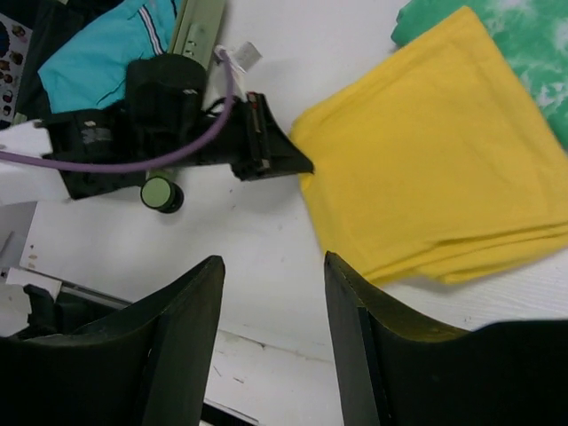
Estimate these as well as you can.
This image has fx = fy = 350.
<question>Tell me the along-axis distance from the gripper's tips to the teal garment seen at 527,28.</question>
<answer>12.5 in or so.</answer>
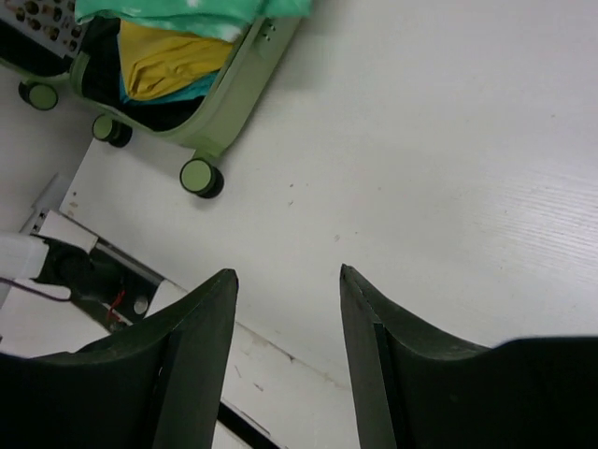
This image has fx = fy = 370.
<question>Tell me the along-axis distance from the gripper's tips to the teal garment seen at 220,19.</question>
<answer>16.6 in or so.</answer>
